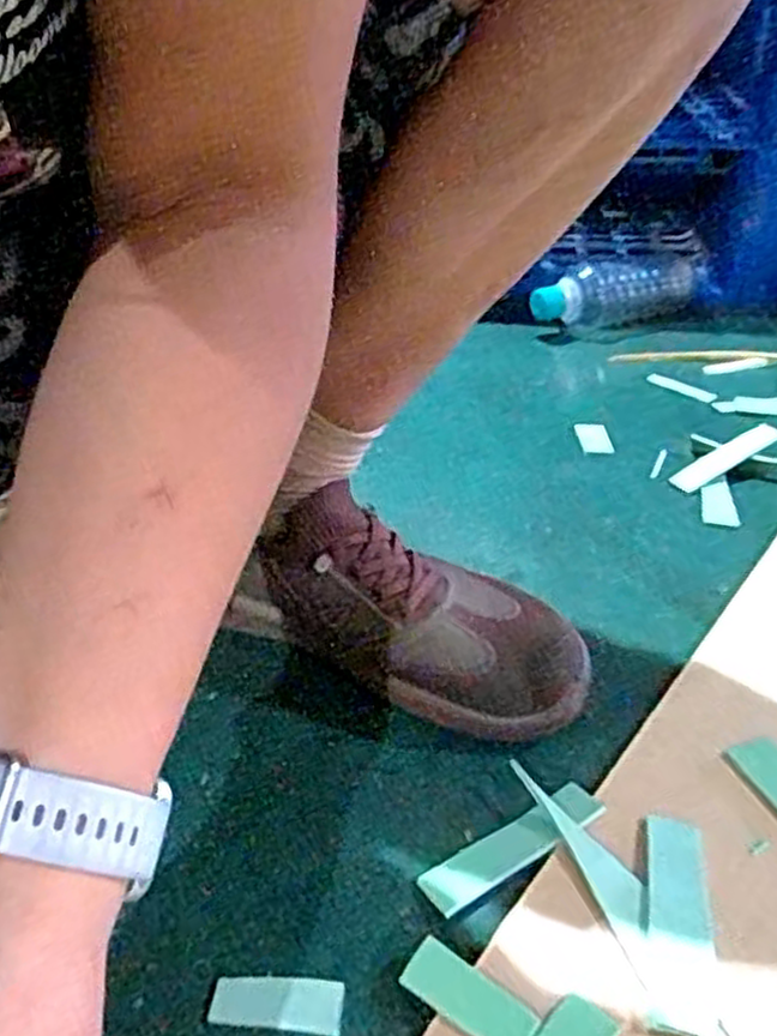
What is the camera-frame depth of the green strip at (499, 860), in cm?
37.6
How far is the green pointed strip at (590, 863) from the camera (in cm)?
36.4
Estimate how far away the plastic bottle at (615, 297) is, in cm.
87.9
